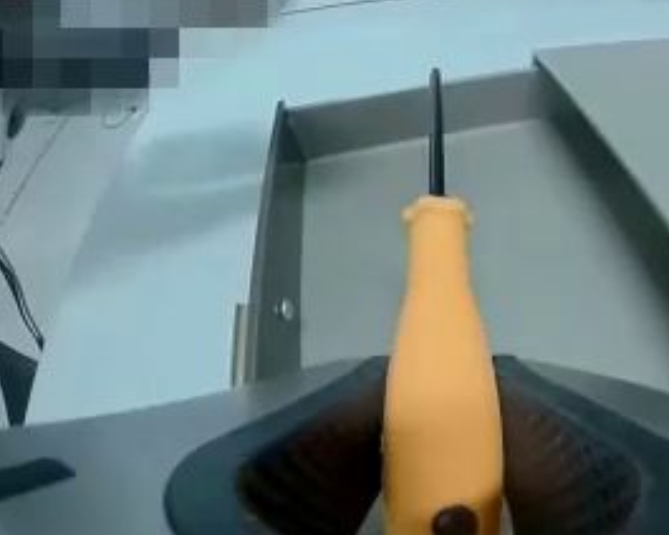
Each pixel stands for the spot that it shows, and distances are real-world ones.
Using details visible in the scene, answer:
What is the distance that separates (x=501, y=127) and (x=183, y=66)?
0.298m

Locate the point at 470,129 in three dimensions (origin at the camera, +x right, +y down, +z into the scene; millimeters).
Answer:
(72, -73, 187)

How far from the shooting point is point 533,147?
0.171 metres

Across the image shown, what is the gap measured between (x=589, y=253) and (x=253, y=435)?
0.140 m

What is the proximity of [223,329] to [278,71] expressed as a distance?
0.207 meters

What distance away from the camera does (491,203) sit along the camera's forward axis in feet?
0.538

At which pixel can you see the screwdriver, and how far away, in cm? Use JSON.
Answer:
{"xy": [443, 377], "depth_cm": 9.0}

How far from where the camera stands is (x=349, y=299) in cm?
16.0

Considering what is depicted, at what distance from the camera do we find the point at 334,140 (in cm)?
19.5

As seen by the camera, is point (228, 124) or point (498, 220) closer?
point (498, 220)

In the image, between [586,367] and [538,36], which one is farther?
[538,36]

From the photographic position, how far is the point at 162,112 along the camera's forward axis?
0.289 metres

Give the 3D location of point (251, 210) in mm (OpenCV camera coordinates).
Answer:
(-45, -29, 206)

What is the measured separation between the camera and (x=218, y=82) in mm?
295

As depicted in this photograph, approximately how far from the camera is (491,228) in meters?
0.158

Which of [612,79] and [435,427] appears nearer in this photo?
[435,427]

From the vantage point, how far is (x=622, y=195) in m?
0.142

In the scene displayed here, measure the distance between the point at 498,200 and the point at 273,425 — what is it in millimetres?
136
